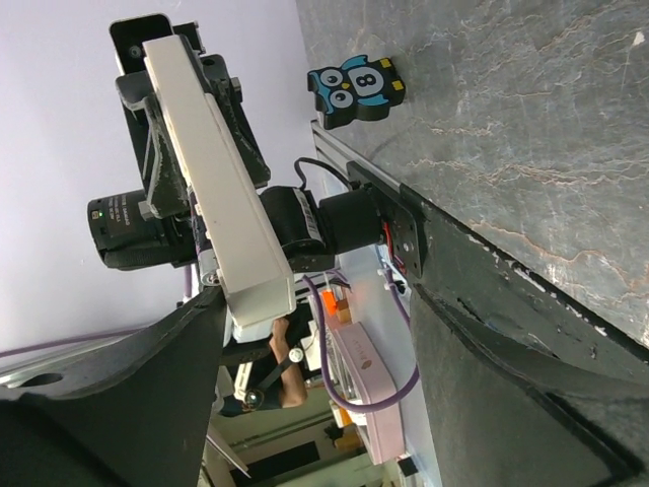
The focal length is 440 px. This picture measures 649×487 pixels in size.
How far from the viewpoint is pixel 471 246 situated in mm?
316

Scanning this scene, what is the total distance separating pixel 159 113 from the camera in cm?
19.2

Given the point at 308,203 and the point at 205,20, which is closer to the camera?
the point at 308,203

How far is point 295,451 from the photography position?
235.62 inches

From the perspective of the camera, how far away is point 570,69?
0.185 meters

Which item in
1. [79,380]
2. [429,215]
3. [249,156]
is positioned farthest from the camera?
[429,215]

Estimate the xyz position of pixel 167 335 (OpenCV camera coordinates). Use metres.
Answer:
(-0.035, 0.021, 0.098)

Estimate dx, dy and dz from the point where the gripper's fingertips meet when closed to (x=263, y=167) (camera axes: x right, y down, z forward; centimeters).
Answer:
(-3.3, -6.1, 10.1)

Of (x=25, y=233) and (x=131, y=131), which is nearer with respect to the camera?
(x=131, y=131)

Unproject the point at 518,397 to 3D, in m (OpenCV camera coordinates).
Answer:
(0.030, 0.024, 0.068)

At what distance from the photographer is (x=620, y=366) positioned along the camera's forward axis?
20.6 cm

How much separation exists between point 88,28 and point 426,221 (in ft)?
1.763

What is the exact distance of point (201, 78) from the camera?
19.5 centimetres

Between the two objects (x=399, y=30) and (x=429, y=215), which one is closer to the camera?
(x=399, y=30)

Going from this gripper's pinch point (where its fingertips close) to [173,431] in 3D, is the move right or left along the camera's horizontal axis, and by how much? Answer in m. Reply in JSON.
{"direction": "left", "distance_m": 0.031}

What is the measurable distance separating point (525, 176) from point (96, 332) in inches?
31.38

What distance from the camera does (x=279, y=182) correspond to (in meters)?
0.767

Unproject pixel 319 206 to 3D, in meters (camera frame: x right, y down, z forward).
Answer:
(-0.005, -0.039, 0.460)

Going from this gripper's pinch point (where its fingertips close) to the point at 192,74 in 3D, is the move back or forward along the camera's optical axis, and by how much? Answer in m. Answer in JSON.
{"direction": "forward", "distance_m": 0.045}

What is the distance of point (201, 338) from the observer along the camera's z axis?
0.382 feet

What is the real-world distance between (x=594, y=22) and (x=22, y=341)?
915mm

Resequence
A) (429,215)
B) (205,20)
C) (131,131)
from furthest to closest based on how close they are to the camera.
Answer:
1. (205,20)
2. (429,215)
3. (131,131)

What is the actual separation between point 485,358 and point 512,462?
0.020 metres

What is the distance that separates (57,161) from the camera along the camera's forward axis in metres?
0.654

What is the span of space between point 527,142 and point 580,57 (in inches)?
2.08

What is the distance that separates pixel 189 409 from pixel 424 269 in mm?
326

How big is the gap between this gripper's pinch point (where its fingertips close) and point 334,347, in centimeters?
71.6
